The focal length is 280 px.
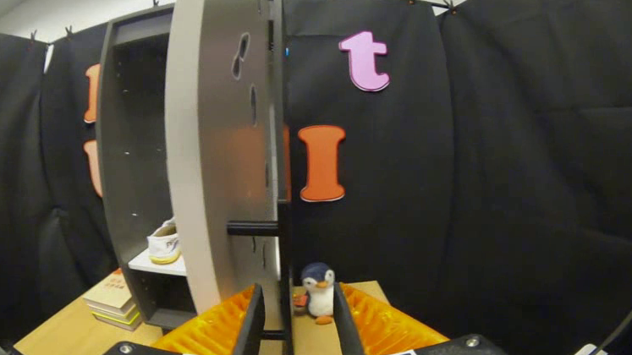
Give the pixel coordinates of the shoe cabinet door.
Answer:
[216, 112]

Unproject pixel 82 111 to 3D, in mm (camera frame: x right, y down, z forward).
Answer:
(-953, -309, 807)

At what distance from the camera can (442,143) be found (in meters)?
0.897

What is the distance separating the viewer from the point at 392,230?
0.927m

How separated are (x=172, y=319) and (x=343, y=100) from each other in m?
0.881

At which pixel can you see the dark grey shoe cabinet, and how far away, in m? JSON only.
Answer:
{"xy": [123, 138], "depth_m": 0.503}

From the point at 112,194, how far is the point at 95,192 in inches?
24.02

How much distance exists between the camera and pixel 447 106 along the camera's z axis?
0.887 m

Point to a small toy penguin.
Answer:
(319, 290)

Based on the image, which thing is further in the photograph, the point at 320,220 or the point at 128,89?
the point at 320,220

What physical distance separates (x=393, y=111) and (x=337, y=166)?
0.925ft

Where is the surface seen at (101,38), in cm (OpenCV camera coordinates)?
(-90.2, -68.6, 76.4)

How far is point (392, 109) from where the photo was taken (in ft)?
2.877

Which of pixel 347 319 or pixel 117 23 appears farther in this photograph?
pixel 117 23

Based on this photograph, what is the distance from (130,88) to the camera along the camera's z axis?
50.4 cm

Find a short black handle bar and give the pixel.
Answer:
(255,228)

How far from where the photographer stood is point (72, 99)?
79.1 cm

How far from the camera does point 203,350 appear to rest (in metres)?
0.078

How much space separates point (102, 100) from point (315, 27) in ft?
2.406

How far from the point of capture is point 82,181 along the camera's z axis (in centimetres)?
84.3

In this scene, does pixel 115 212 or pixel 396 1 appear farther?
pixel 396 1

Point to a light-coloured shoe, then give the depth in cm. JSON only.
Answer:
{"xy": [166, 243], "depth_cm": 51.8}
